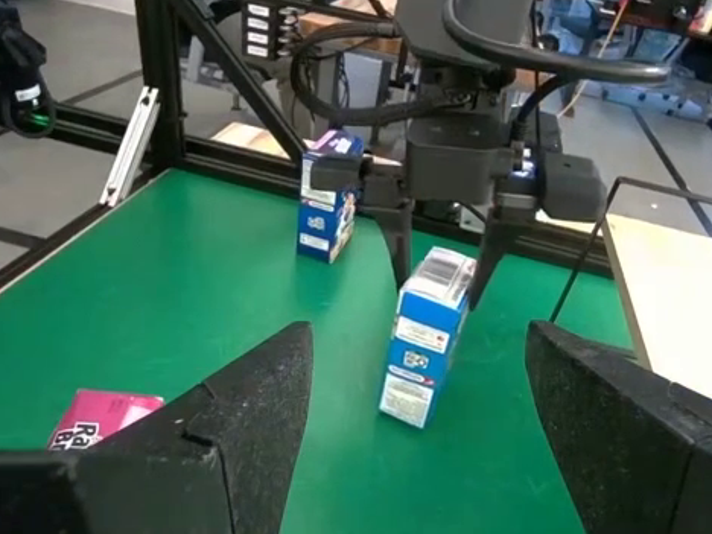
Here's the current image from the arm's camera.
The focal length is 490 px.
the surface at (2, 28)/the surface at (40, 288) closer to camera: the surface at (40, 288)
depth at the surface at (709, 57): 3407 millimetres
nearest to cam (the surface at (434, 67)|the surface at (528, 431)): the surface at (434, 67)
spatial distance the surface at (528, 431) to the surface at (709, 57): 4224 millimetres
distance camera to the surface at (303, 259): 549 millimetres
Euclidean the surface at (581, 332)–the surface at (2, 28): 781 millimetres
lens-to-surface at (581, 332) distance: 501 millimetres
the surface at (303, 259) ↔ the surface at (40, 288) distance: 248 millimetres
